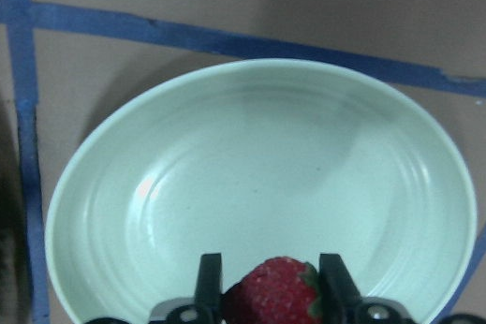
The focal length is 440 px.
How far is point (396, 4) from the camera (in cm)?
17.4
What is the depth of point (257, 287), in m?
0.139
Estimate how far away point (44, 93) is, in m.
0.181
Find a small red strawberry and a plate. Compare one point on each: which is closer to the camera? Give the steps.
Small red strawberry: pixel (273, 306), depth: about 13.3 cm
Plate: pixel (258, 159), depth: about 19.6 cm
Depths: 13.3 < 19.6
Closer to the camera: small red strawberry
